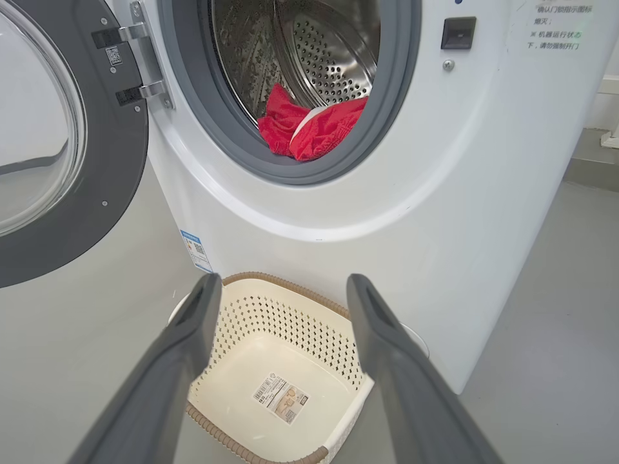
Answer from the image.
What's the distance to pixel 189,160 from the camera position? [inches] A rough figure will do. 21 inches
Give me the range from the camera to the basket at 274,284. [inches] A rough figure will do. 21 inches
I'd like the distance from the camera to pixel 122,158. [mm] 466 millimeters
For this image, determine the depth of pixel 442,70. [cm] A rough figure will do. 28 centimeters
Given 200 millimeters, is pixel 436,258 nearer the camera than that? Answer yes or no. No
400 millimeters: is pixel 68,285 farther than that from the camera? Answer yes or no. Yes
